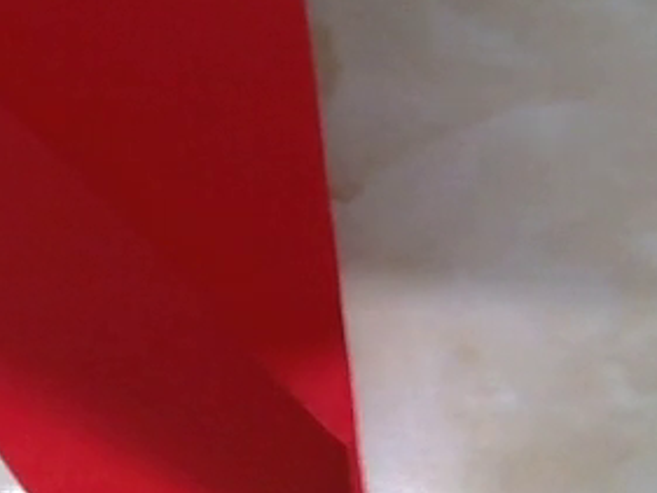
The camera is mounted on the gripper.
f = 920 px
[request] please estimate depth for the point at (501,346)
(Unit: cm)
[reply] 14.3 centimeters
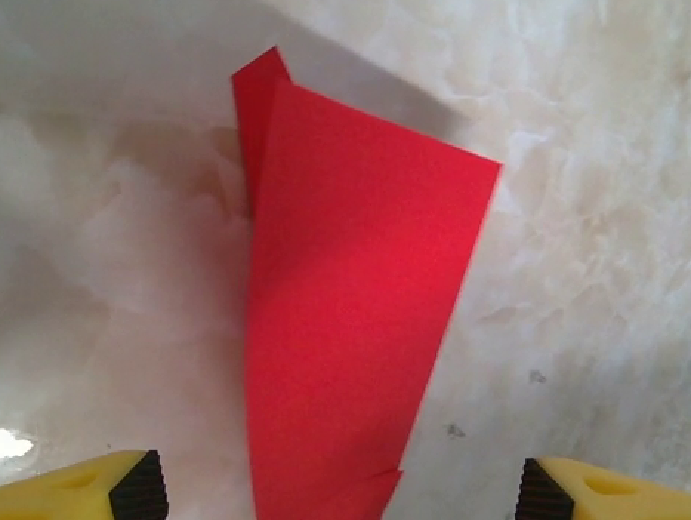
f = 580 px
[request] please estimate depth for the point at (500,425)
(Unit: cm)
[reply] 24.2 centimeters
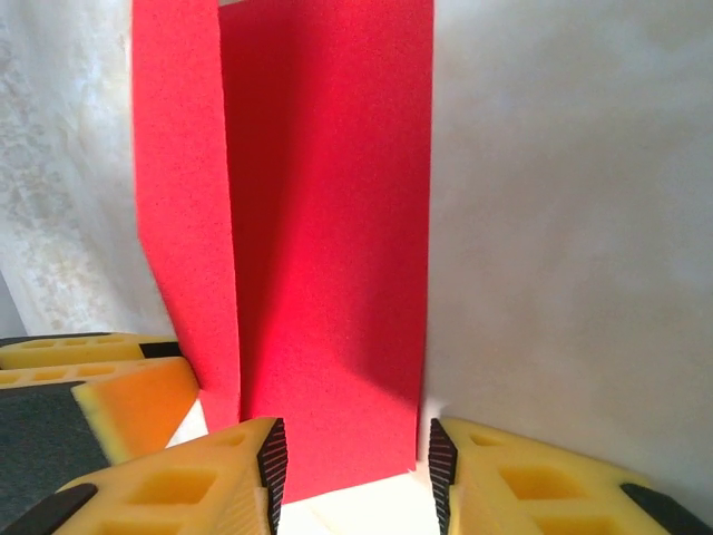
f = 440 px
[request] please estimate depth for the point at (686,466)
(Unit: cm)
[reply] 6.1 centimeters
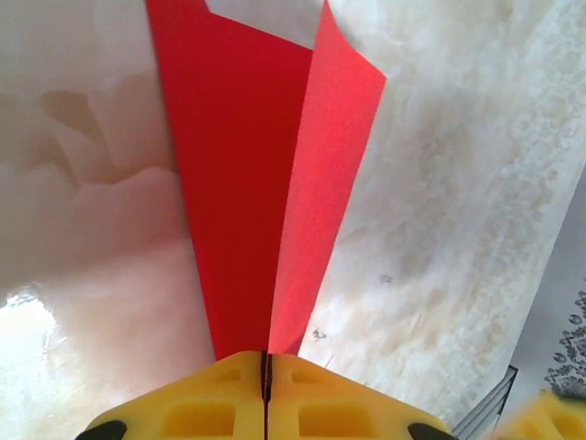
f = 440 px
[request] please estimate depth for the point at (231,184)
(Unit: cm)
[reply] 12.0 centimeters
